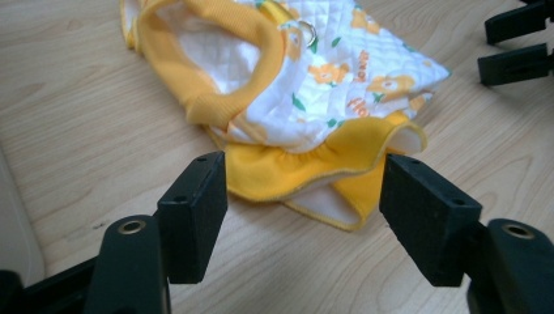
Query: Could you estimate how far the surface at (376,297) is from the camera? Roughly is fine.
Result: Around 0.13 metres
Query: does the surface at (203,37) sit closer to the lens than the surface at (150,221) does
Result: No
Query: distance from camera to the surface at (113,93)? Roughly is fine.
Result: Around 0.18 metres
